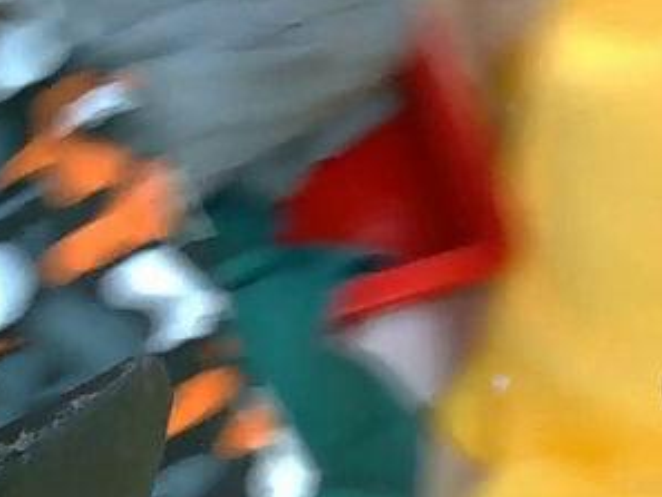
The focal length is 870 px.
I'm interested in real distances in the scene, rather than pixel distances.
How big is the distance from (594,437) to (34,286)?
21.3 centimetres

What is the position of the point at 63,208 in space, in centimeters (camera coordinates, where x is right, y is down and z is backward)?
(-8.9, -1.4, -30.2)

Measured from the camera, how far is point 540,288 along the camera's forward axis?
0.347m

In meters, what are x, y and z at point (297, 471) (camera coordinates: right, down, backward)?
(-0.012, 0.076, -0.301)

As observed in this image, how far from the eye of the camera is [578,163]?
0.325 meters

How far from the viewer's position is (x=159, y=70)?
337 mm

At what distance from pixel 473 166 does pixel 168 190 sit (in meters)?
0.136

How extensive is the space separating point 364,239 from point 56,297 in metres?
0.173

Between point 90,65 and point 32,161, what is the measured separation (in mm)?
45

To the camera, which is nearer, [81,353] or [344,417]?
[81,353]

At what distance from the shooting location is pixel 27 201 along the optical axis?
0.997 ft

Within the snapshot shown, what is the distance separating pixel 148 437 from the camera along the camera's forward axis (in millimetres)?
142

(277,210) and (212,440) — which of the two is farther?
(277,210)

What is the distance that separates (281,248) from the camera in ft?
1.157

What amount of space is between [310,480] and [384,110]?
0.178 m

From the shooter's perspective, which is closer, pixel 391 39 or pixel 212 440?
pixel 212 440

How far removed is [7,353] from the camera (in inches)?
11.49

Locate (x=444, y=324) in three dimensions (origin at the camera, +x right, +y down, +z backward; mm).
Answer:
(55, 36, -418)

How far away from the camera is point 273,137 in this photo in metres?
0.353

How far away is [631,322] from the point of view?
1.015ft

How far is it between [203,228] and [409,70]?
13.3cm
